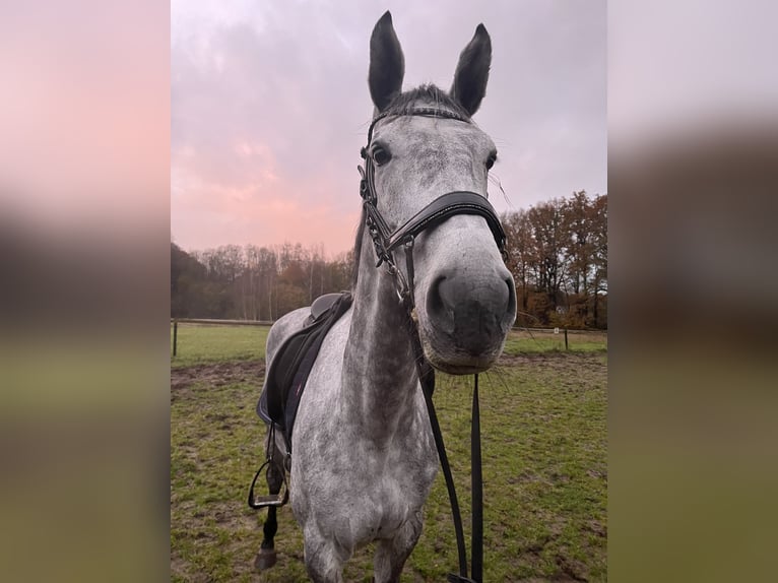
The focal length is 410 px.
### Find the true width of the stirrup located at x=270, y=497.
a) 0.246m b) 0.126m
b) 0.126m

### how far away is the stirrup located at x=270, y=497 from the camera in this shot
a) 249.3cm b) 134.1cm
b) 134.1cm

